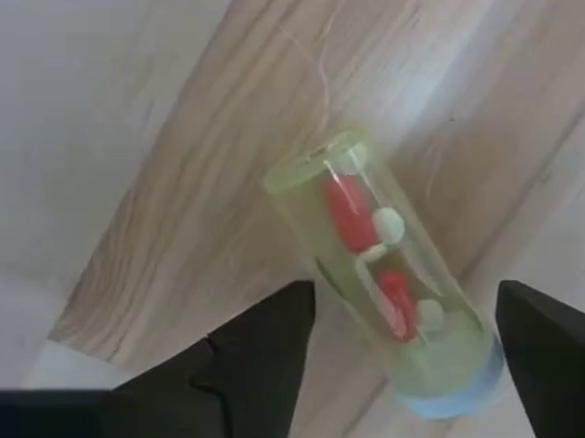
The three-part move needed to put the fingertips on the pale yellow pill bottle at pixel [379, 288] is one centimetre left, one centimetre up and one centimetre back.
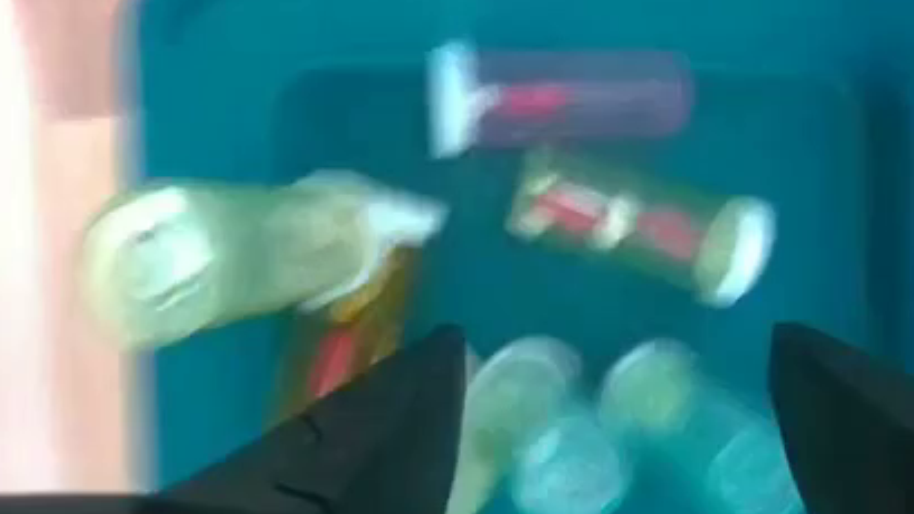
The three-part move needed to put the fingertips on the blurred pale green bottle at pixel [246, 255] is six centimetres left, one centimetre up and one centimetre forward.
